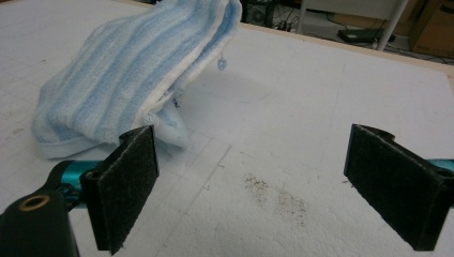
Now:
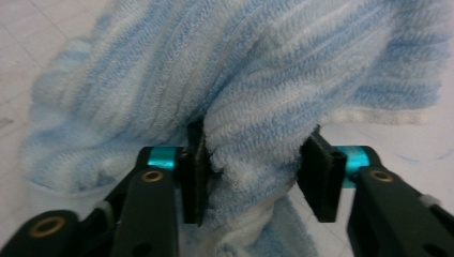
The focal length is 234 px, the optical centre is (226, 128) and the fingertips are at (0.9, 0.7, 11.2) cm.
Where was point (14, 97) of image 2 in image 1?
[22, 120]
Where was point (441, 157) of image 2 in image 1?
[261, 98]
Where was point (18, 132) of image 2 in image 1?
[27, 131]
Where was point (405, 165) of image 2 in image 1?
[242, 105]
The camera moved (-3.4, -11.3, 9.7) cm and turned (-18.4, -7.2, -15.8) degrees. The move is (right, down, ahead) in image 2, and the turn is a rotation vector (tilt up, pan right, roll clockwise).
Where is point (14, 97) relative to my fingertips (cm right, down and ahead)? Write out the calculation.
In image 1: (22, 120)
Lens distortion: small
With the camera's turn undone = (22, 120) rotated by (18.4, 7.2, 15.8) degrees = (72, -7)
Disparity in y = -7 - 97 = -104 px
Pixels from centre = -7 - 128 = -135 px
Depth = (focal length * move down - pixels from centre * move ahead) / disparity = (234 * (-11.3) - (-135) * 9.7) / (-104) = (-2644.2 - (-1309.5)) / (-104) = -1334.7 / (-104) = 12.8 cm
Right of the camera = (x - centre x) * depth / focal length = (14 - 226) * 12.8 / 234 = -11.6 cm
Down from the camera = (y - centre y) * depth / focal length = (97 - 128) * 12.8 / 234 = -1.7 cm
From the fingertips = (right, down, depth) - fingertips = (-11.6, -1.7, 12.8) - (0.9, 0.7, 11.2) = (-12.5, -2.4, 1.6) cm
Between the fingers? no
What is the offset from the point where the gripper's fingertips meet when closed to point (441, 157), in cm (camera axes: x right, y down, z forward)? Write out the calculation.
In image 1: (261, 98)
Lens distortion: small
With the camera's turn undone = (261, 98) rotated by (18.4, 7.2, 15.8) degrees = (316, 31)
Disparity in y = 31 - 157 = -126 px
Pixels from centre = 31 - 128 = -97 px
Depth = (focal length * move down - pixels from centre * move ahead) / disparity = (234 * (-11.3) - (-97) * 9.7) / (-126) = (-2644.2 - (-940.9)) / (-126) = -1703.3 / (-126) = 13.5 cm
Right of the camera ≈ 12.6 cm
Down from the camera ≈ 1.7 cm
From the fingertips = (right, down, depth) - fingertips = (12.6, 1.7, 13.5) - (0.9, 0.7, 11.2) = (11.7, 1.0, 2.3) cm
Between the fingers? no
